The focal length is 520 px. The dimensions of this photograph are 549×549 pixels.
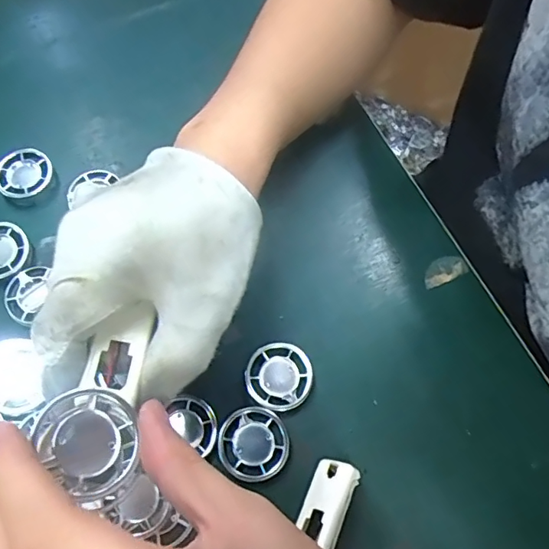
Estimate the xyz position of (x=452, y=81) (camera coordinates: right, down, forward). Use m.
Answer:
(0.426, -0.462, 1.258)

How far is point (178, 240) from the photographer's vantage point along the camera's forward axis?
207 mm

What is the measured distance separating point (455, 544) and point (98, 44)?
0.433m

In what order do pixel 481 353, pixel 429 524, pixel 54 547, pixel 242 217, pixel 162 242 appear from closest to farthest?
pixel 54 547, pixel 162 242, pixel 242 217, pixel 429 524, pixel 481 353

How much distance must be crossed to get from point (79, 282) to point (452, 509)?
9.22 inches

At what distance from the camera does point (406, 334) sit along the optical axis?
1.073 ft

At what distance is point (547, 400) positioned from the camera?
311mm

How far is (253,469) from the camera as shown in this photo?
0.283 m

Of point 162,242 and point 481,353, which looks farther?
point 481,353

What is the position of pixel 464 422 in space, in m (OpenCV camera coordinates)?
(0.110, 0.086, 0.307)

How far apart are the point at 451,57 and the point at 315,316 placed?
3.599 feet

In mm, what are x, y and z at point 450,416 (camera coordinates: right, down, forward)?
(102, 83, 308)

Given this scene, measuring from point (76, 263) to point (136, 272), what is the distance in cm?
2.4

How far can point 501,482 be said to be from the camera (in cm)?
29.7

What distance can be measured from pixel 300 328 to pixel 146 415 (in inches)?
5.88

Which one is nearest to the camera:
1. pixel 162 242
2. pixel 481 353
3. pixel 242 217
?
pixel 162 242

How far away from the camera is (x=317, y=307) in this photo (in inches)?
13.00

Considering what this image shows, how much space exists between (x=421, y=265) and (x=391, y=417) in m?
0.101

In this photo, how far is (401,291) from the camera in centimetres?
33.6

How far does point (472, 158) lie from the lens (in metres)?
0.392

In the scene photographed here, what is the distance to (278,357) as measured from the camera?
1.004 feet

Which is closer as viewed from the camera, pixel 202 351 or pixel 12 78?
pixel 202 351

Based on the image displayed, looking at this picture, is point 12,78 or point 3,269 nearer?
point 3,269
